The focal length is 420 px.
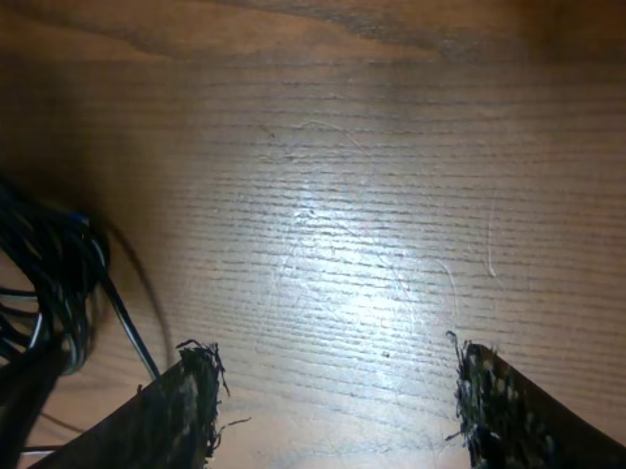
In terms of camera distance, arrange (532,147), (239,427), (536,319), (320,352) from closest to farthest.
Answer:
(532,147)
(536,319)
(320,352)
(239,427)

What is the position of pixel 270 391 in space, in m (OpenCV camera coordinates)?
(-0.022, 0.084, 0.227)

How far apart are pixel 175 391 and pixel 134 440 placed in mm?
15

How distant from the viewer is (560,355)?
0.573ft

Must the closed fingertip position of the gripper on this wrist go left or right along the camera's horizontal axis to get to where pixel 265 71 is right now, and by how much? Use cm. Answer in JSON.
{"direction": "left", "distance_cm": 2.1}

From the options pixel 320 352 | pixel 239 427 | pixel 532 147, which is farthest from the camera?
pixel 239 427

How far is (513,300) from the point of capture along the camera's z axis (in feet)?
0.557

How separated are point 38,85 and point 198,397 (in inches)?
6.62

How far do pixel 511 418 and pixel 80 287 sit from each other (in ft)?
0.694

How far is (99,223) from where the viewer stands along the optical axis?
8.20 inches

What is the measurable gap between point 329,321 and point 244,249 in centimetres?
5.1

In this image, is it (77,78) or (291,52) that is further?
(77,78)

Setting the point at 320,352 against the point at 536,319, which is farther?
the point at 320,352

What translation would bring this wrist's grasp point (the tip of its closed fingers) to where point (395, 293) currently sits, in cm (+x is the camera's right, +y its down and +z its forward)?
(3.3, -0.9, 8.8)

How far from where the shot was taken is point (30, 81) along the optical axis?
0.609ft

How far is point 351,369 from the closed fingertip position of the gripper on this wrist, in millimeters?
117

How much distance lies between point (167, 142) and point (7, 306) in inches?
6.17

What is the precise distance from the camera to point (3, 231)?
0.209 metres

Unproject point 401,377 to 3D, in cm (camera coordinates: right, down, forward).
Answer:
(4.2, 6.8, 20.1)

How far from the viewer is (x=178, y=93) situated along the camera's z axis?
0.170 m

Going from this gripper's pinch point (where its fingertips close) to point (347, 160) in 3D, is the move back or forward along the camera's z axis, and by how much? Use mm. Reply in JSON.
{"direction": "forward", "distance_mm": 69}

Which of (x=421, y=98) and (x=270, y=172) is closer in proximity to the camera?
(x=421, y=98)

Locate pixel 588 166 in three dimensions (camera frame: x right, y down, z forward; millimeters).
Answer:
(96, -24, 142)

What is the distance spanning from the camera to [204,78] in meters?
0.165

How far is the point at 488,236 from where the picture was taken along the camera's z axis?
0.162 m

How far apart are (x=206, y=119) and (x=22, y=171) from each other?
104 millimetres

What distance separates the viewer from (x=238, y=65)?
0.160 meters
